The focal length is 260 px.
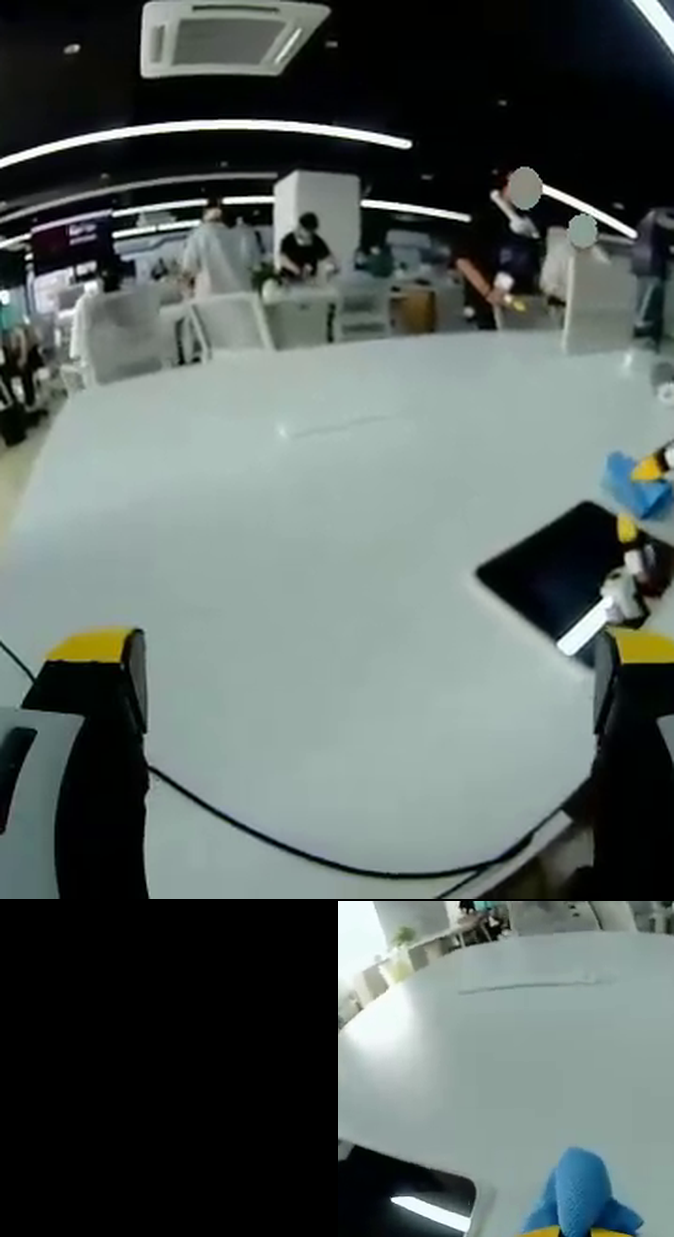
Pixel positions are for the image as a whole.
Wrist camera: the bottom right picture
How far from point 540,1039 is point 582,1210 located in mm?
228

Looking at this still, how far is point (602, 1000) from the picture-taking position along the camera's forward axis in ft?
1.156

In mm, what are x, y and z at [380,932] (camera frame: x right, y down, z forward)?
(-2668, -2818, 4321)

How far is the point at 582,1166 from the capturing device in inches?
4.41

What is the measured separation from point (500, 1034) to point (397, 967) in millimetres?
4059

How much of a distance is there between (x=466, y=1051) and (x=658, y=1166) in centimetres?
25.3

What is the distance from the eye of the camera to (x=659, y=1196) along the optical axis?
0.127 metres

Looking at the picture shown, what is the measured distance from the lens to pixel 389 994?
0.806 metres

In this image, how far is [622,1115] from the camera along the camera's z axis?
7.33 inches

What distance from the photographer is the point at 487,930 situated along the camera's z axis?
3801mm

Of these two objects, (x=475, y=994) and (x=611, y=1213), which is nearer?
(x=611, y=1213)

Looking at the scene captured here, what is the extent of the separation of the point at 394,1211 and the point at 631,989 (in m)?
0.422

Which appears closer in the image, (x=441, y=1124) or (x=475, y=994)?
(x=441, y=1124)

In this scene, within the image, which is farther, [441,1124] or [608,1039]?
[608,1039]

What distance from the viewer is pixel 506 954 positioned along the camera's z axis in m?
0.756

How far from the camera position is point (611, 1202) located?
0.101 meters

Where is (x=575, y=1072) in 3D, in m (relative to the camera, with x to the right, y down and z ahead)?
(0.066, 0.003, 0.241)
